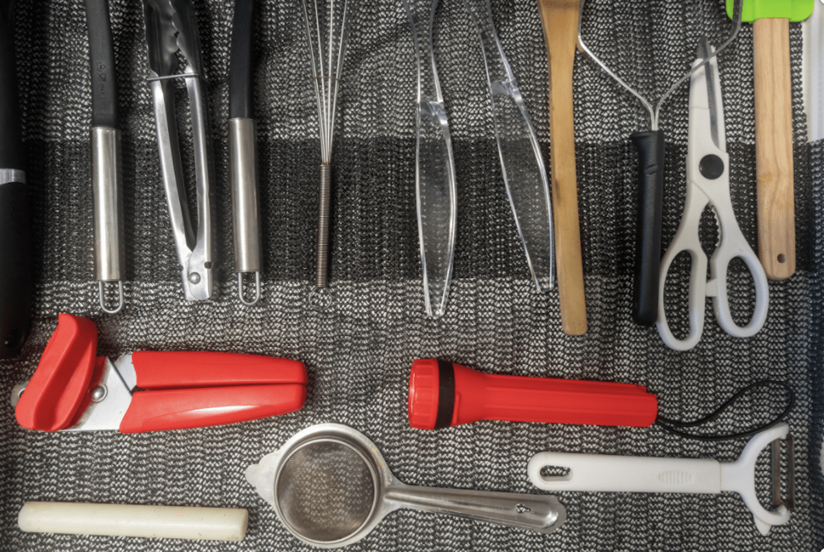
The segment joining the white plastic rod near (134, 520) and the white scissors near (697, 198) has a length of 43.6 cm.
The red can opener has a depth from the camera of 41.4 cm.
